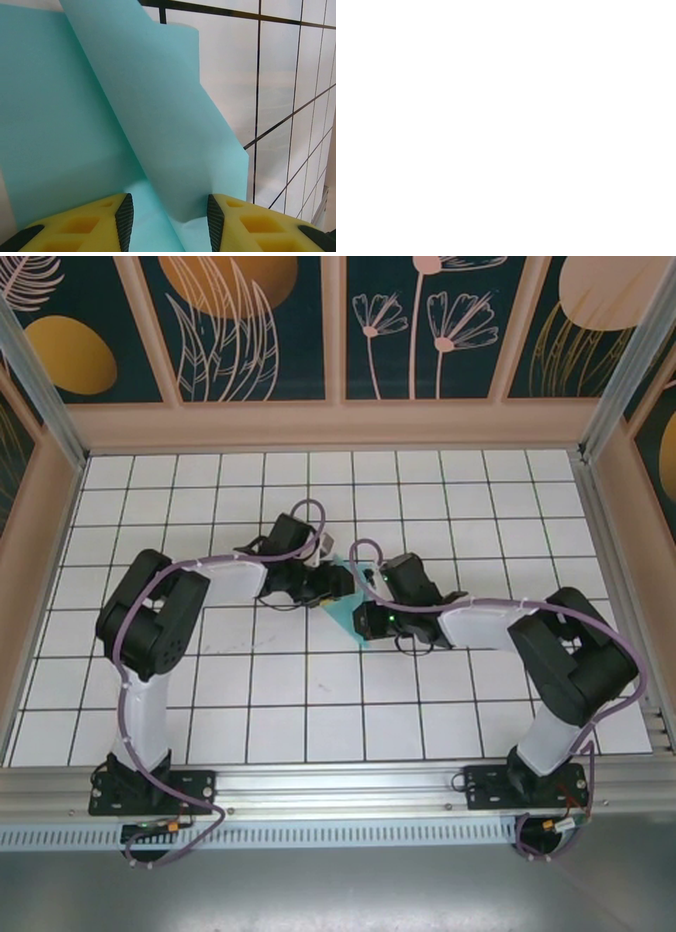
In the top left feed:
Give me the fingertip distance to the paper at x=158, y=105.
0.044 meters

